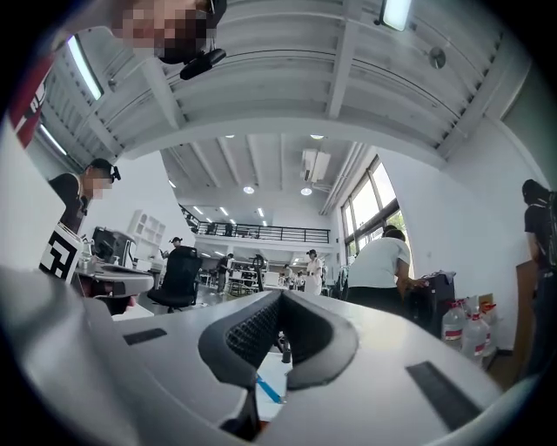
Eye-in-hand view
Could you work out the distance between the spot at pixel (379, 138) and the spot at pixel (254, 172) (metres)? Roughly is fine.
A string stretched from the spot at pixel (379, 138) to the spot at pixel (254, 172) would measure 6.6 m.
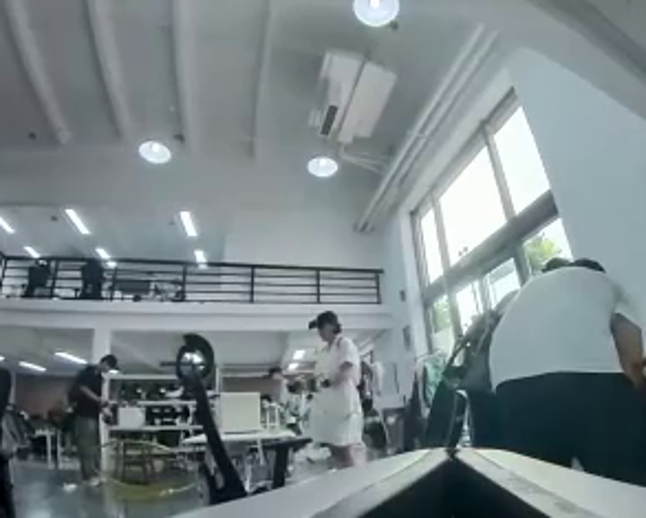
Could you work out the distance between the spot at pixel (336, 190) and the spot at pixel (470, 1) (metres)? Roughly is fine.
A string stretched from the spot at pixel (336, 190) to the spot at pixel (470, 1) would measure 6.5 m.
